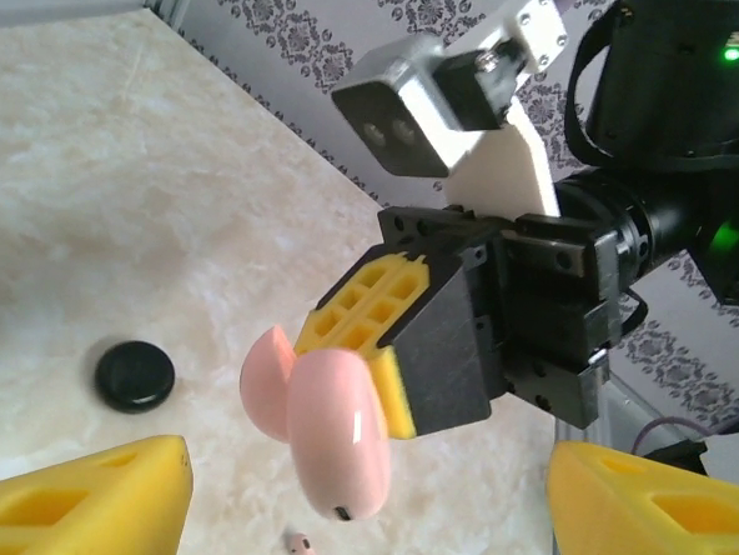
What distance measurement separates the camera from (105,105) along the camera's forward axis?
468mm

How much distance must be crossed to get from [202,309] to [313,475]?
0.994 feet

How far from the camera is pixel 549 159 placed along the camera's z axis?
24.41 inches

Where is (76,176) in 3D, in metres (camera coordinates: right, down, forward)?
(-0.240, -0.082, 0.398)

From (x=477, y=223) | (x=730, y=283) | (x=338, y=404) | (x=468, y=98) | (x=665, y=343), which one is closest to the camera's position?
(x=338, y=404)

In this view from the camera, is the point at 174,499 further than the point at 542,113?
No

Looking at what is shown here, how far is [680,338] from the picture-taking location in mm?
684

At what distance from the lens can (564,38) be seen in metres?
0.15

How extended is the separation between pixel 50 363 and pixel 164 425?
0.08m

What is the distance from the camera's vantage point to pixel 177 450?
0.09 meters

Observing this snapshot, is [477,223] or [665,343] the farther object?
[665,343]

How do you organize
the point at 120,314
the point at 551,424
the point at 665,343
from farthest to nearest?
the point at 665,343 > the point at 551,424 > the point at 120,314

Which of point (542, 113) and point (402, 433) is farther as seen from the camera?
point (542, 113)

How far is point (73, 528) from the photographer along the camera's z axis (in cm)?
6.0

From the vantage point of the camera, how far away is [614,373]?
2.448ft

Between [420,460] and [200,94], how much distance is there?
0.46 metres

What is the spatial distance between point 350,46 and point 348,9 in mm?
43

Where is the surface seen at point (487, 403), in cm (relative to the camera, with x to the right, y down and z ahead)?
(4.1, 4.4, 17.2)

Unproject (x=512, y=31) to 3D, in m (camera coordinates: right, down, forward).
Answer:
(0.042, -0.072, 0.145)

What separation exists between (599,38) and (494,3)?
1.377 feet

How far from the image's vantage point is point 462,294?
0.16 meters

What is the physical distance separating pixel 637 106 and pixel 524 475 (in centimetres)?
41.3

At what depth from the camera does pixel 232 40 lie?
675mm
